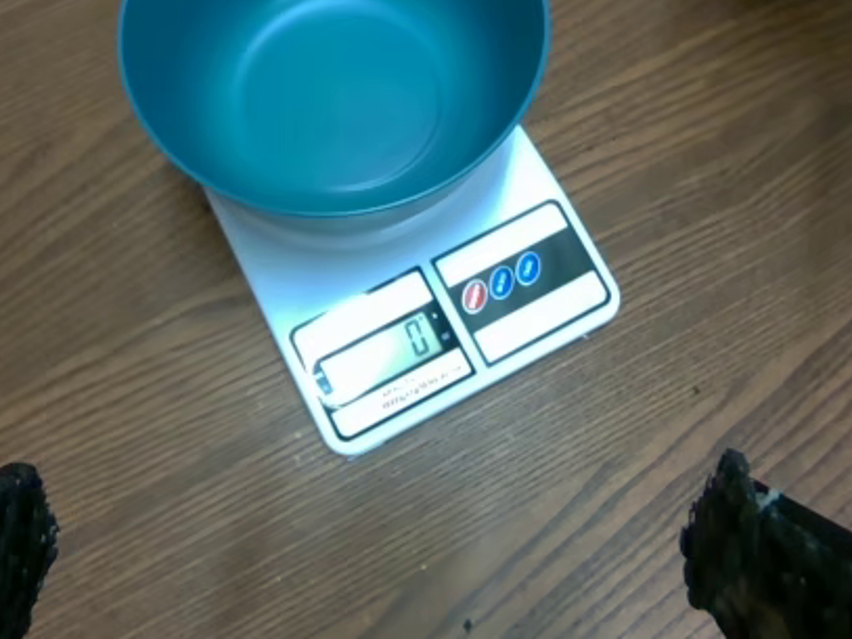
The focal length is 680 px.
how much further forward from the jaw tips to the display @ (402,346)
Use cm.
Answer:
19.0
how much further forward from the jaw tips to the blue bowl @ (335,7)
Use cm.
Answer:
28.4
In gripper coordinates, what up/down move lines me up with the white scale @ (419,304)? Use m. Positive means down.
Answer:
0.083
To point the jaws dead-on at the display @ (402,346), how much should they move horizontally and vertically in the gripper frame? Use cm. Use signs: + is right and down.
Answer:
[0.9, 9.8]
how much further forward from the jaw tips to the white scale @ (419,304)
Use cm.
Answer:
20.2
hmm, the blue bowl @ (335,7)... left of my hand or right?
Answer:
left
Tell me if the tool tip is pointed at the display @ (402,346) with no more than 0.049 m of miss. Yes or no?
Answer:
no
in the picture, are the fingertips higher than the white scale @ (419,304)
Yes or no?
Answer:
no
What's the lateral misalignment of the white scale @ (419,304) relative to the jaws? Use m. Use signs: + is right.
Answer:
0.017
